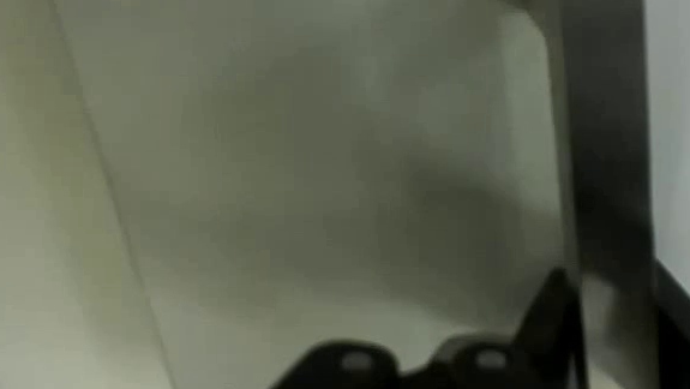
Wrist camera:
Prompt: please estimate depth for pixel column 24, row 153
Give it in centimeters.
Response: Somewhere near 48.5 centimeters.

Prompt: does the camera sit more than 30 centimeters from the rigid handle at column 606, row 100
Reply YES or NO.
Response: NO

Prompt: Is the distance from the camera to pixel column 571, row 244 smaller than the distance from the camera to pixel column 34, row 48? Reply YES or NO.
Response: YES

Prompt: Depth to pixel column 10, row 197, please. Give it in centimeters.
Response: Roughly 49.5 centimeters from the viewpoint.

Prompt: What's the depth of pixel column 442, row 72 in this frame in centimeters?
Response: Pixel column 442, row 72 sits about 15.4 centimeters away.

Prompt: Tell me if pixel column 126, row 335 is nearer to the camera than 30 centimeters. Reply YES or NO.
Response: NO

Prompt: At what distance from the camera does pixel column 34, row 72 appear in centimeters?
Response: The depth is 46.9 centimeters.

